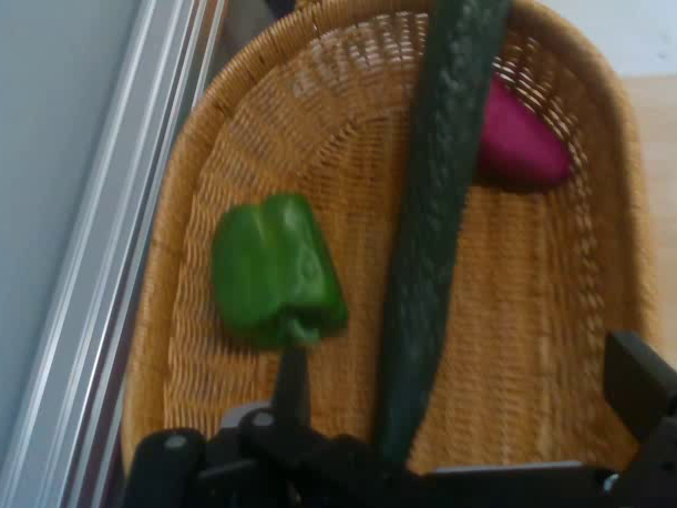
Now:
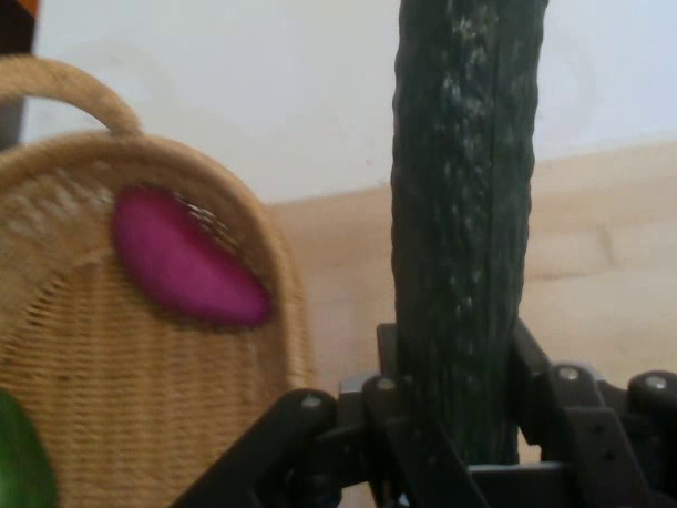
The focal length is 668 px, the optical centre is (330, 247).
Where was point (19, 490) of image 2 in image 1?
[332, 291]
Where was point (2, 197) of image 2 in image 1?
[326, 38]
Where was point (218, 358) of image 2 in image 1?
[507, 213]
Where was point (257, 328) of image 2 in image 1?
[551, 189]
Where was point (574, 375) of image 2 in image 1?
out of view
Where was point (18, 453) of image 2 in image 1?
[328, 262]
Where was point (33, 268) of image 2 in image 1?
[330, 115]
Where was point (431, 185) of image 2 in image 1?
moved
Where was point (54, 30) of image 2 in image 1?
out of view
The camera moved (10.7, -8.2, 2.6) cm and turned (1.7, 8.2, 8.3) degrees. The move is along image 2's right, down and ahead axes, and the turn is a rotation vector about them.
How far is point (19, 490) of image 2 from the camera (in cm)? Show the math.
Same point in image 1: (332, 291)
Lens distortion: small
With the camera's turn undone = (332, 291) rotated by (-1.7, -8.2, -8.3) degrees = (244, 318)
Disparity in x = 244 - 19 = 225 px
Pixels from centre = 244 - 330 = -86 px
Depth = (focal length × move right - pixels from centre × move ahead) / disparity = (668 × 10.7 - (-86) × 2.6) / 225 = (7147.6 - (-223.6)) / 225 = 7371.2 / 225 = 32.8 cm
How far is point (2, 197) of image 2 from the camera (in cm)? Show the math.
Same point in image 1: (326, 38)
Lens distortion: small
With the camera's turn undone = (326, 38) rotated by (-1.7, -8.2, -8.3) degrees = (201, 66)
Disparity in x = 201 - 2 = 199 px
Pixels from centre = 201 - 330 = -129 px
Depth = (focal length × move right - pixels from centre × move ahead) / disparity = (668 × 10.7 - (-129) × 2.6) / 199 = (7147.6 - (-335.4)) / 199 = 7483 / 199 = 37.6 cm
